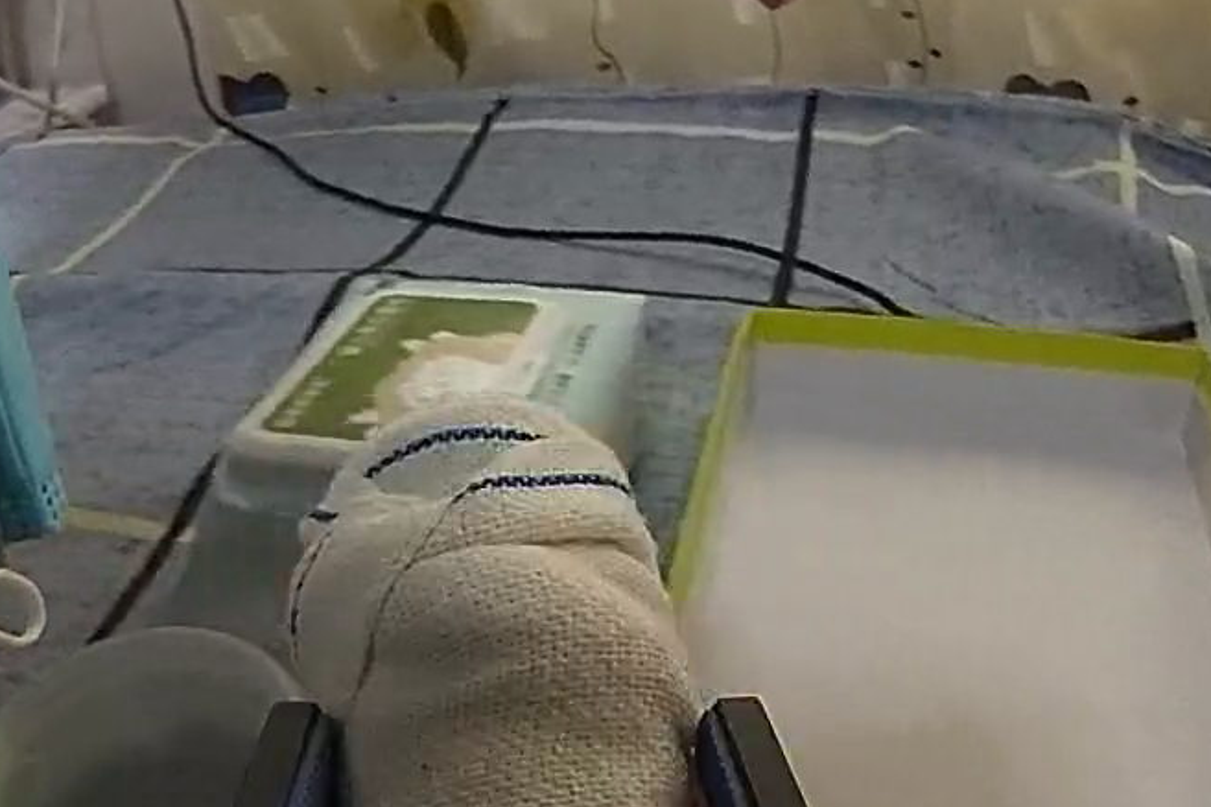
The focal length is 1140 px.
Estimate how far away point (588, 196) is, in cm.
51.4
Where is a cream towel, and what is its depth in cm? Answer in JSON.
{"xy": [474, 603], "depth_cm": 11.7}
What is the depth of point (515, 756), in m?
0.108
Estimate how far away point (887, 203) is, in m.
0.476
